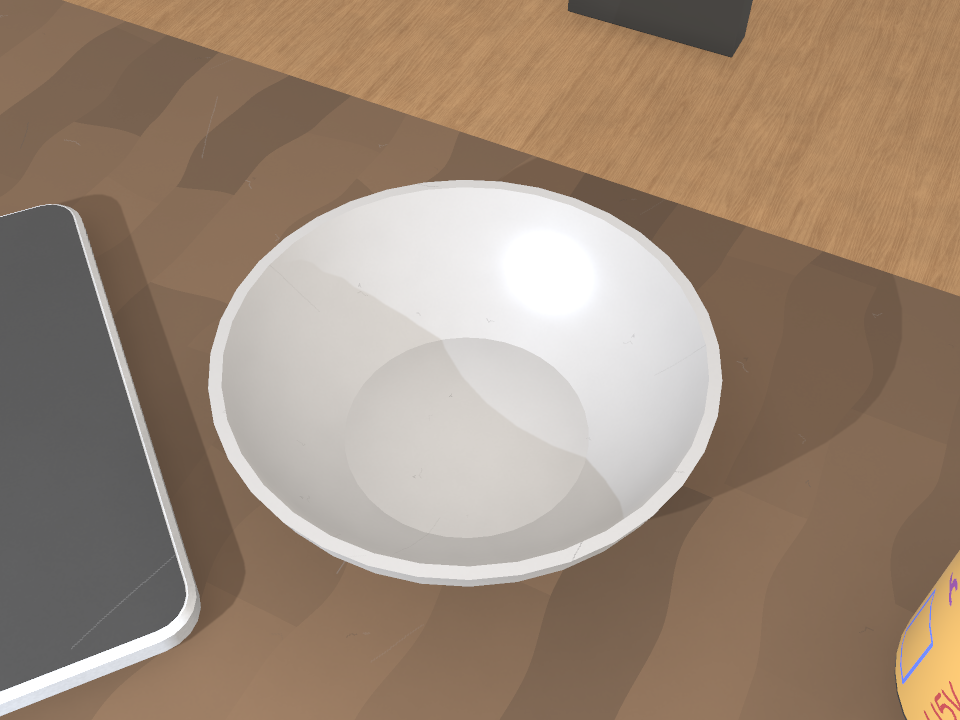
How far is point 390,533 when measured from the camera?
0.826 feet

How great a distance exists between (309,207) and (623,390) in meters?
0.12

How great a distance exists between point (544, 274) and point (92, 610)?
0.463ft

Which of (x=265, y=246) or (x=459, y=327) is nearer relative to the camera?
(x=459, y=327)

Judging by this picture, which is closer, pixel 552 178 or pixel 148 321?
pixel 148 321

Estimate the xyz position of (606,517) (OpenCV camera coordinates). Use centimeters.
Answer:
(2.9, 3.6, 24.4)

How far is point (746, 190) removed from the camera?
5.298 ft

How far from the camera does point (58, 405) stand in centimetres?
27.5

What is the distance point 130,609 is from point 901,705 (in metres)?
0.17

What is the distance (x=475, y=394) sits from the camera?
0.28 metres

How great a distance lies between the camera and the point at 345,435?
27.4 centimetres

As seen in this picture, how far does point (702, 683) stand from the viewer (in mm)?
237

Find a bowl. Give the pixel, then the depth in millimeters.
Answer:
(465, 381), 285 millimeters

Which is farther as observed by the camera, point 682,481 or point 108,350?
point 108,350

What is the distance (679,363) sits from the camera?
26.1cm

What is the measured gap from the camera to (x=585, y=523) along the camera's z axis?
248 millimetres

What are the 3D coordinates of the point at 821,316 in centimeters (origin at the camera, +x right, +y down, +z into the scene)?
(9.8, -1.2, 30.6)

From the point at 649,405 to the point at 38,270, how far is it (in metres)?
0.18
